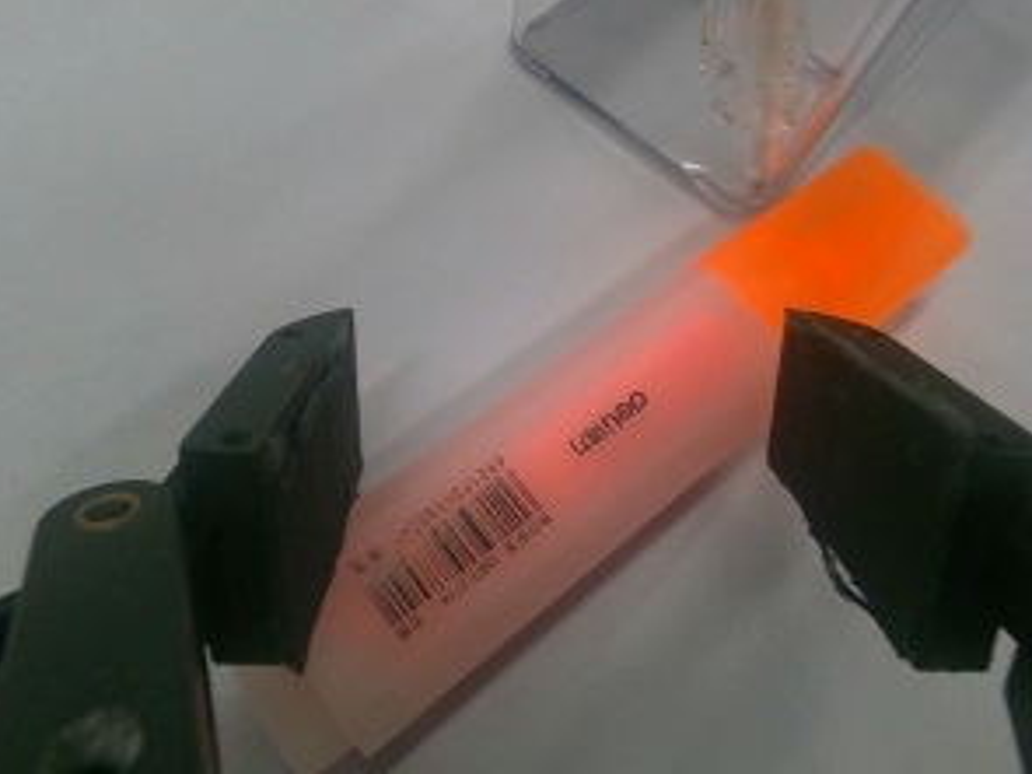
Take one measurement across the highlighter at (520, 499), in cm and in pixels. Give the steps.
Physical size: about 12.2 cm
Opposite edges: (262, 714), (908, 177)
Apparent size = sqrt((908 - 262)^2 + (714 - 177)^2) = 840 px
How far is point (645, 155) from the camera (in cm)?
13.8
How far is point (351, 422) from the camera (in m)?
0.092
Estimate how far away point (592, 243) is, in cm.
13.1
